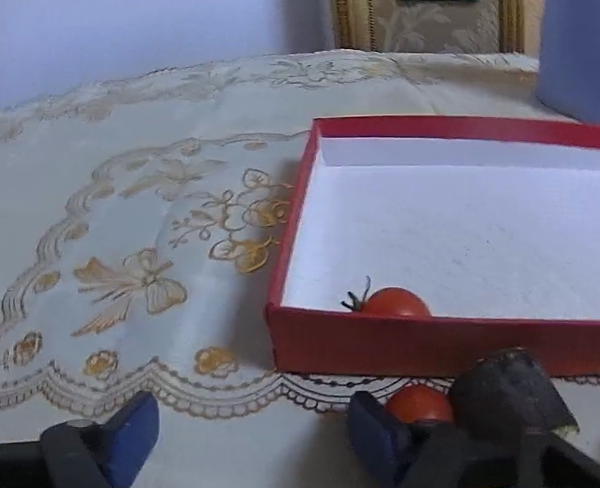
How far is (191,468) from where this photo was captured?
147 millimetres

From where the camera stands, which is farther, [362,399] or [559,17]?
[559,17]

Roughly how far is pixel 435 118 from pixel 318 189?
0.306 feet

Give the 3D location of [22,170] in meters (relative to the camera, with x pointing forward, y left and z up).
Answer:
(0.400, 0.257, 0.074)

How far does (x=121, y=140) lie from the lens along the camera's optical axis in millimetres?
419

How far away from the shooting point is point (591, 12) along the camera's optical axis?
0.338 metres

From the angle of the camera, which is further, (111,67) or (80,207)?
(111,67)

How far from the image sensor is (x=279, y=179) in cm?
31.7

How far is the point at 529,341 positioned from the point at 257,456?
10.0 centimetres

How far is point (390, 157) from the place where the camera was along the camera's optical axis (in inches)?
12.31

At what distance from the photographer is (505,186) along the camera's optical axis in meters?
0.281

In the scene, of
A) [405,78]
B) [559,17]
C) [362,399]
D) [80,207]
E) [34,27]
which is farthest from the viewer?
[34,27]

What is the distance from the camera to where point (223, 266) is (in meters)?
0.241

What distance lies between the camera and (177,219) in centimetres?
28.4

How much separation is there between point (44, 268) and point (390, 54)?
0.515 meters

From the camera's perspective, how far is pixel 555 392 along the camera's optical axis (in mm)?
130

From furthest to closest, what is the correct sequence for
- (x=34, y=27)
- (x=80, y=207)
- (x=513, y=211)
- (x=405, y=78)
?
(x=34, y=27) → (x=405, y=78) → (x=80, y=207) → (x=513, y=211)

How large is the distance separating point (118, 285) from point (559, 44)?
42.6 centimetres

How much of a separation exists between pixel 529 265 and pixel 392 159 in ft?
0.406

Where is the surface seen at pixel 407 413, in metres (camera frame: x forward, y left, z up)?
(0.136, -0.033, -0.049)

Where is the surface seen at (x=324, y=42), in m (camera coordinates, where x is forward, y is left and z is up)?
(0.907, -0.055, 0.400)

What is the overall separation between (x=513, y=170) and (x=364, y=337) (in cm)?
19.8

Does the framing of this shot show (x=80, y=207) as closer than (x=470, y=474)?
No
